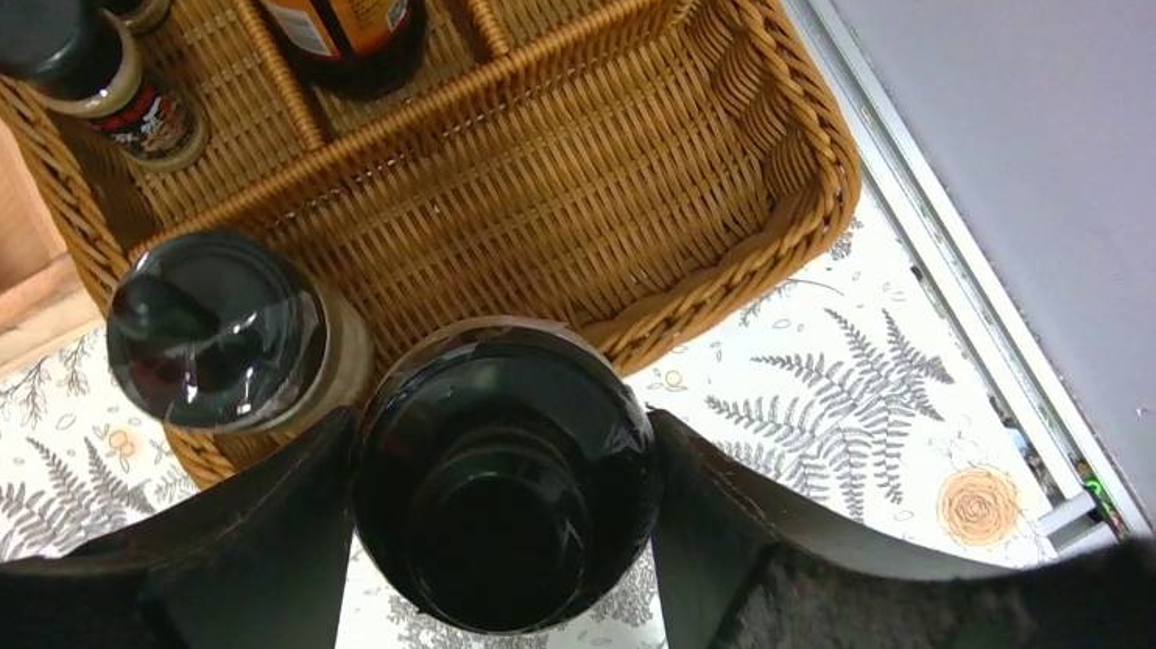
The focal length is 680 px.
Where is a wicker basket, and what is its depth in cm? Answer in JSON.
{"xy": [599, 179], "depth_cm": 32.1}
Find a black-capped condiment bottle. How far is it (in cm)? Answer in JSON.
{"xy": [44, 35], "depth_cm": 21.2}
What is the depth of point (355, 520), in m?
0.120
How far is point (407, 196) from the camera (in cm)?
31.8
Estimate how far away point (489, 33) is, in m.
0.268
